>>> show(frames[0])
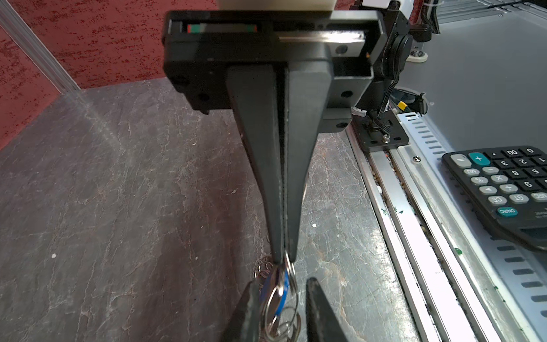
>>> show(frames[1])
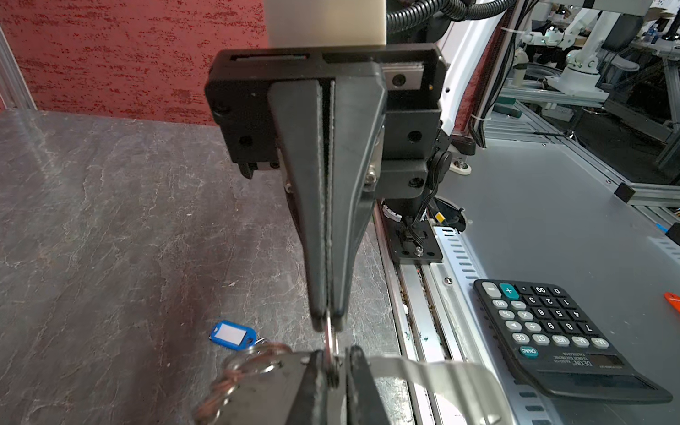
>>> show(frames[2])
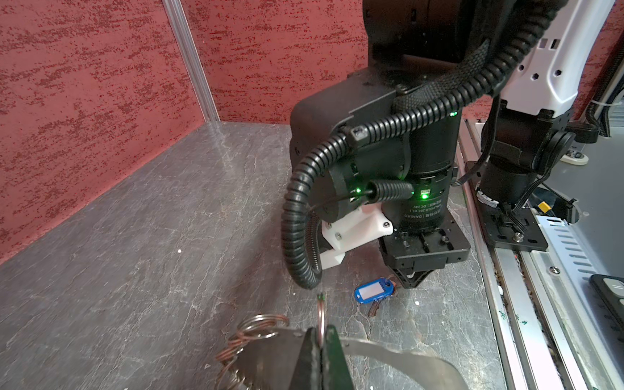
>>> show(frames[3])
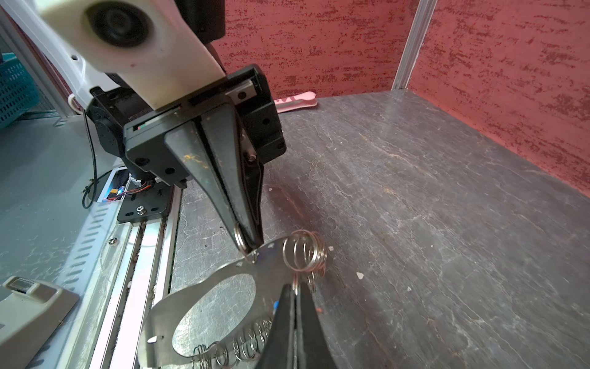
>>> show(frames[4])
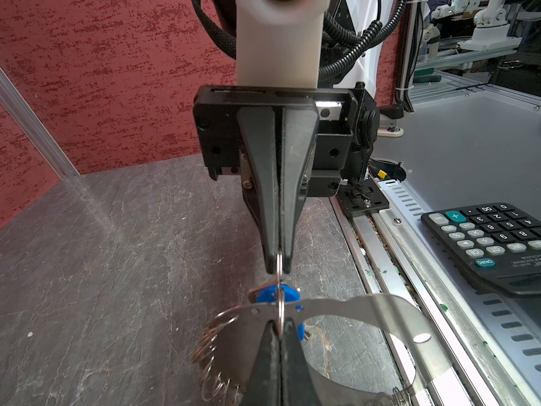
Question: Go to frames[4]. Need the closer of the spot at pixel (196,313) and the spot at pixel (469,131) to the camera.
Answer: the spot at pixel (196,313)

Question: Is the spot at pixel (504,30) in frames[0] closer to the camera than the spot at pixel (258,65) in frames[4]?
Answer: nope

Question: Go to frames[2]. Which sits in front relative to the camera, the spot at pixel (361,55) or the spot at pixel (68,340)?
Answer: the spot at pixel (68,340)

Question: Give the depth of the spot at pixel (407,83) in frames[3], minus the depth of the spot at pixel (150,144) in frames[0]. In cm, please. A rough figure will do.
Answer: 33cm

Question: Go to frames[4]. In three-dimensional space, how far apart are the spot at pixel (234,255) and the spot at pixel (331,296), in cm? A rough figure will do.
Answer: 15cm

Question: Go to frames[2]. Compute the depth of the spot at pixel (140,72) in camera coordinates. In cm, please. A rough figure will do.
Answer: 62cm

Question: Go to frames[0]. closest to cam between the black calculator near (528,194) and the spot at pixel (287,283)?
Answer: the spot at pixel (287,283)

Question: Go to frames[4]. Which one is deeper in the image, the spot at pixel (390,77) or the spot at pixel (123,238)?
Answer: the spot at pixel (390,77)

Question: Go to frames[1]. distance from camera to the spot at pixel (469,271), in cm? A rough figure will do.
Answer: 42cm

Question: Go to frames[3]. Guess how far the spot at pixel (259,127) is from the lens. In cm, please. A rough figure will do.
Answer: 16cm

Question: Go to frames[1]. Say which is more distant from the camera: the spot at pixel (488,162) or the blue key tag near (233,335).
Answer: the spot at pixel (488,162)

